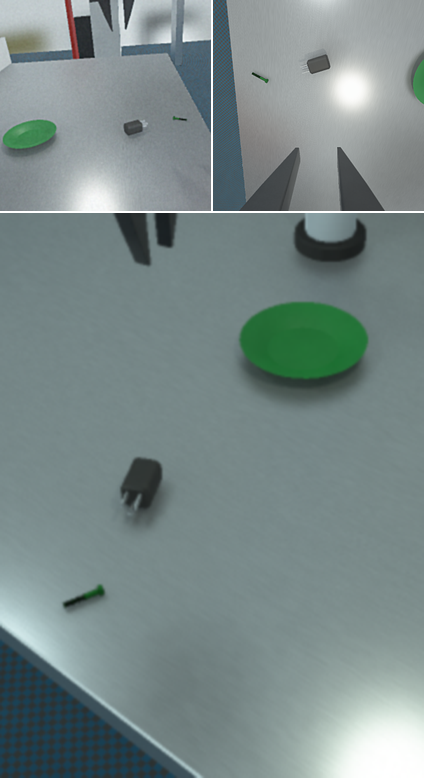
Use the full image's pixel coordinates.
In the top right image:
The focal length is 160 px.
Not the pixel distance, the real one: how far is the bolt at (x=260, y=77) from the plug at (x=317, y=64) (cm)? Just about 13.6 cm.
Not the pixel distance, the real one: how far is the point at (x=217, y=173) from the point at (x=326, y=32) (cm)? Just about 192.7 cm.
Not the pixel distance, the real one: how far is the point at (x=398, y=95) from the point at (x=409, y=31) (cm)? Just about 13.6 cm.
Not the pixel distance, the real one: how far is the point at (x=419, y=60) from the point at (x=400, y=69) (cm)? Just about 4.0 cm.
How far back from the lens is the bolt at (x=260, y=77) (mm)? 363 mm.
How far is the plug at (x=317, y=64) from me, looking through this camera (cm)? The depth is 31.9 cm.
